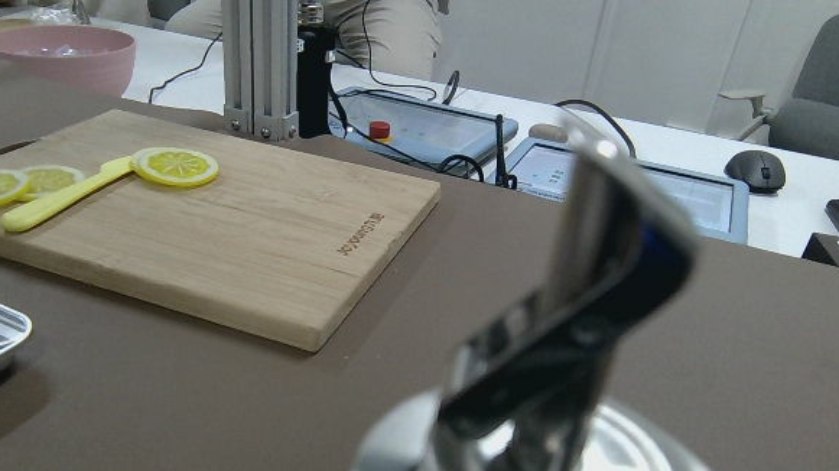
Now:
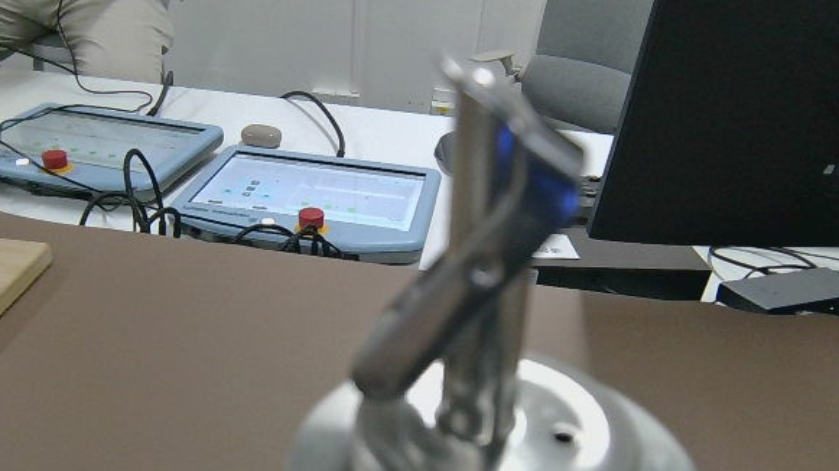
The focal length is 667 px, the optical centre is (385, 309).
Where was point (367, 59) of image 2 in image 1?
[601, 89]
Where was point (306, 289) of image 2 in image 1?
hidden
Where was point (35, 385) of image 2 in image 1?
[462, 293]
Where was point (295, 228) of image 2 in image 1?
hidden
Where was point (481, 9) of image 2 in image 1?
[734, 47]
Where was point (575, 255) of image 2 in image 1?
out of view
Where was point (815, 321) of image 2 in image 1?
out of view
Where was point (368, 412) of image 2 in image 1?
moved
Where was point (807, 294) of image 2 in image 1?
out of view
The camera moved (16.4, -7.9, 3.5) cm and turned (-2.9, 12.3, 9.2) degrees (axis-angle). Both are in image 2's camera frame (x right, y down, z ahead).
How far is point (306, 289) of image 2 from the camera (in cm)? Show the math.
Match in image 1: hidden, so can't triangulate
Depth ≈ 51.0 cm
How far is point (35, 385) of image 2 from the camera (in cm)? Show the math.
Match in image 1: (462, 293)
Lens distortion: small
With the camera's turn undone = (462, 293) rotated by (2.9, -12.3, -9.2) degrees = (313, 259)
Shift in x = 313 - 35 = 278 px
Pixels from centre = 313 - 385 = -72 px
Depth = (focal length * move right - pixels from centre * move ahead) / shift = (667 * 16.4 - (-72) * 3.5) / 278 = (10938.8 - (-252)) / 278 = 11190.8 / 278 = 40.3 cm
